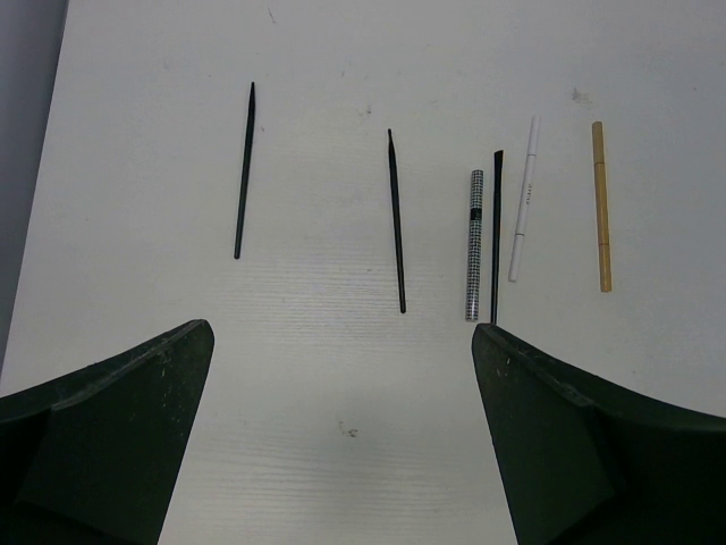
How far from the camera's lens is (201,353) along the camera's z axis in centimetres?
14.1

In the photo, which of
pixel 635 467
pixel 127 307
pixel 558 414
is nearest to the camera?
pixel 635 467

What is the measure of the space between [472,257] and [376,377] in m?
0.126

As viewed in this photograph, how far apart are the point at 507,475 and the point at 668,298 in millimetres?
334

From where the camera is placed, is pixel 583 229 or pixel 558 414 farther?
pixel 583 229

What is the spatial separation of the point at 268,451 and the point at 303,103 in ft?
0.968

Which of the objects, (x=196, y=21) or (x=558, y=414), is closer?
(x=558, y=414)

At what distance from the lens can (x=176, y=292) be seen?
364mm

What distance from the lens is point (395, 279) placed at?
36.7 cm

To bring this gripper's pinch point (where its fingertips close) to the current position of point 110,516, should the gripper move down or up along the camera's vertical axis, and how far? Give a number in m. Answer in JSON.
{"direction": "down", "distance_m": 0.031}

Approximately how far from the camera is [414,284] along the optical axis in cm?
36.6

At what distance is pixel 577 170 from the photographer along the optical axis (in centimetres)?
38.5

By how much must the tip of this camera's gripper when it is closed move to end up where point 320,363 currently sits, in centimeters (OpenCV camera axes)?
(-2.5, 5.0, 20.5)

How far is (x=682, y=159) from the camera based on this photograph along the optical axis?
0.387 metres

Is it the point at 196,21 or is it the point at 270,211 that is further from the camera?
the point at 196,21

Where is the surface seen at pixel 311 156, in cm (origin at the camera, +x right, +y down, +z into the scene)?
(-4.1, -10.7, 38.6)

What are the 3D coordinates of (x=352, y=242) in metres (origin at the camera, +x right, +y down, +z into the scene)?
(-0.005, -0.031, 0.372)

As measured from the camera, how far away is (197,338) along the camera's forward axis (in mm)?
138

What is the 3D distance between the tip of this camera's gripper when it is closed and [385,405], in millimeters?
218

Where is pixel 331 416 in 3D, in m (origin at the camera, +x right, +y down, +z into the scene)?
(-0.021, 0.107, 0.348)

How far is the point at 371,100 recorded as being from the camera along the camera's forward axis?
39.6 cm

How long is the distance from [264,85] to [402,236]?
186 millimetres

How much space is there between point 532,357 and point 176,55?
1.398 feet

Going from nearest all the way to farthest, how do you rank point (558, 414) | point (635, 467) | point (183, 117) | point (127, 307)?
point (635, 467) < point (558, 414) < point (127, 307) < point (183, 117)

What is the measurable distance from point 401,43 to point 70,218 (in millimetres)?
331

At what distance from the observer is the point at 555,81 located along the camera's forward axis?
400mm

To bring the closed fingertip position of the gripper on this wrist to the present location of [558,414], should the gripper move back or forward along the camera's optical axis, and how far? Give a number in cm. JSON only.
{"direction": "back", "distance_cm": 6.3}
